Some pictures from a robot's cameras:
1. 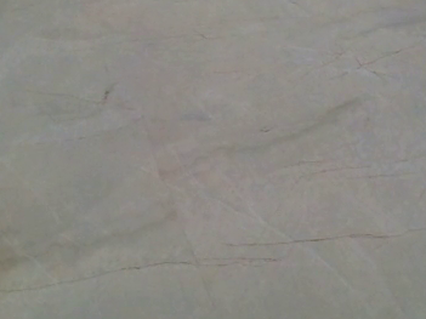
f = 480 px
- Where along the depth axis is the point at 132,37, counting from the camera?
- Somewhere near 27.6 cm.
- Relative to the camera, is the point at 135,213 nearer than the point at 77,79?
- Yes
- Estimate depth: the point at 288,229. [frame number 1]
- Somewhere near 17.9 cm.
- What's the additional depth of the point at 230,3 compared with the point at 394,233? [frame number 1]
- Something like 10.8 cm.
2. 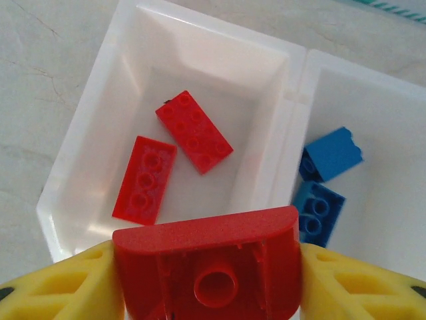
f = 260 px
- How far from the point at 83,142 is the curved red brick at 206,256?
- About 10.6 cm, straight-line.
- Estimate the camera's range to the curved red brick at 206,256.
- It's about 8.0 cm away.
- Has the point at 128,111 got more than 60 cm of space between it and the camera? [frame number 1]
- No
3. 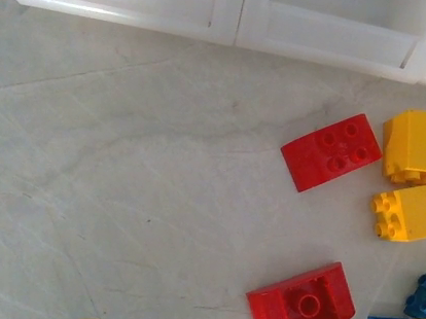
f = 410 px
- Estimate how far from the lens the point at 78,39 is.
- Somewhere near 26.2 cm.
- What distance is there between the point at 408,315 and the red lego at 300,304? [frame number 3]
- Around 8.1 cm.
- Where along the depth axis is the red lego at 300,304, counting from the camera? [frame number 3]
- The red lego at 300,304 sits about 22.9 cm away.
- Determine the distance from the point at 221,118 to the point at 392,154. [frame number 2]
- Estimated: 14.7 cm.
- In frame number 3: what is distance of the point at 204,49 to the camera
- 27.0 cm or so.
